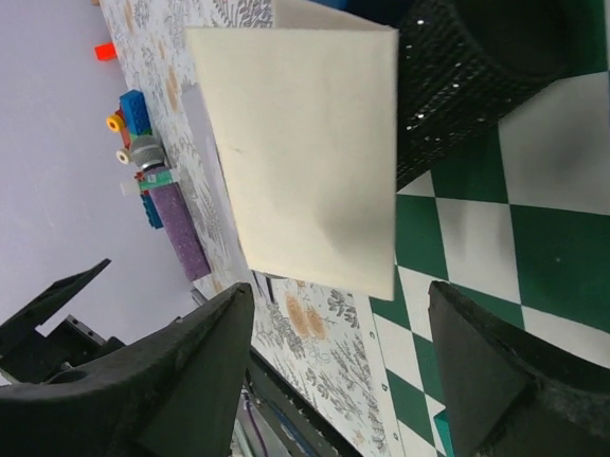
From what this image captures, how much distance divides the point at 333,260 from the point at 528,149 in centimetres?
7.5

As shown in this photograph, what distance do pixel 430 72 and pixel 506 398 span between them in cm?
7.5

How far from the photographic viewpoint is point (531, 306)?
0.151 m

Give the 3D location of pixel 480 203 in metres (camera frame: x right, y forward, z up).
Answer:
(0.062, 0.158, 0.009)

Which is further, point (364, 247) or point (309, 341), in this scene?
point (309, 341)

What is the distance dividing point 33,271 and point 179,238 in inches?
16.43

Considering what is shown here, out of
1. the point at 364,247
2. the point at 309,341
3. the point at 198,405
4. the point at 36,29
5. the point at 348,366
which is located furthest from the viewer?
the point at 36,29

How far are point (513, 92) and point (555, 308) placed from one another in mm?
76

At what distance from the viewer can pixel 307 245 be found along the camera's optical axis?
0.167m

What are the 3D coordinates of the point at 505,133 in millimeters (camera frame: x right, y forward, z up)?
(63, 139, 30)

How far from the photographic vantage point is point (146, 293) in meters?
1.037

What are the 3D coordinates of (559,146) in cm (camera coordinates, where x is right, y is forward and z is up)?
(7.1, 12.3, 2.3)

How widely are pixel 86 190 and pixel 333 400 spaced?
0.775 meters

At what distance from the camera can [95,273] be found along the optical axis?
46.8 cm

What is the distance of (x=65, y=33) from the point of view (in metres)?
0.925

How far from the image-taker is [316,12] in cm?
12.5

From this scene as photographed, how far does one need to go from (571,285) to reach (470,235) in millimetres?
42

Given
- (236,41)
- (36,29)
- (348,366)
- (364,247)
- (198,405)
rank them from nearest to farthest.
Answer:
(198,405), (236,41), (364,247), (348,366), (36,29)

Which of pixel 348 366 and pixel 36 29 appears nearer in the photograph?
pixel 348 366

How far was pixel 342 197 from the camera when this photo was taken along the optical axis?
0.482 ft

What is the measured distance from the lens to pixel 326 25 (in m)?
0.121

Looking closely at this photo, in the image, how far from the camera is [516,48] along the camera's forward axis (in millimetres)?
99

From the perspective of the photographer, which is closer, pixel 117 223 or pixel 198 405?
pixel 198 405
